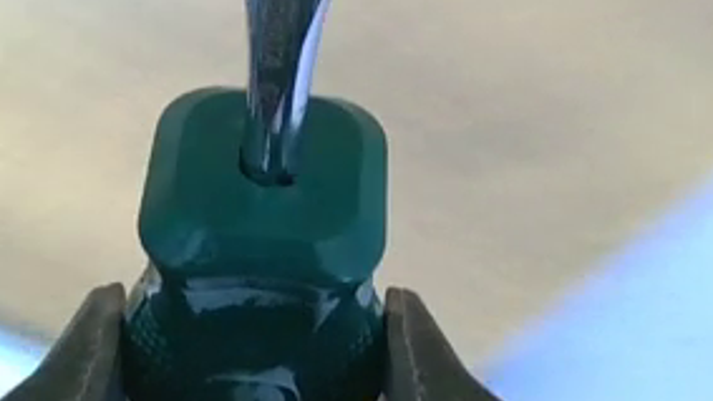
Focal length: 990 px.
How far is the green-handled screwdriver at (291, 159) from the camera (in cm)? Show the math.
Real size ≈ 2.7 cm
Edge pixels: (152, 157), (387, 161)
Size in pixels = sqrt((387 - 152)^2 + (161 - 157)^2) = 235 px
Depth = focal length * real size / size in pixels = 990 * 2.7 / 235 = 11.4 cm
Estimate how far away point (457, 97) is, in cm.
24.4
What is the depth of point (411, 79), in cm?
23.8
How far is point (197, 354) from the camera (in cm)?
11.3
